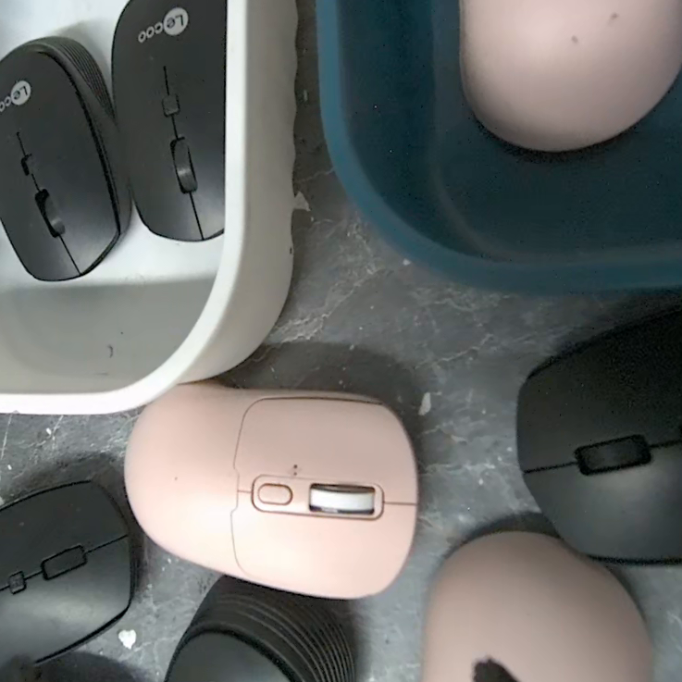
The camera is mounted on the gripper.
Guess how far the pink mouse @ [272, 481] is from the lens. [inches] 7.3in.
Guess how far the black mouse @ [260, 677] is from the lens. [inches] 7.4in.
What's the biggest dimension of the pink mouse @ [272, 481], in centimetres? 9.9cm.
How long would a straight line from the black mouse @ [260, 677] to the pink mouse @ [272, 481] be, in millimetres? 56mm.
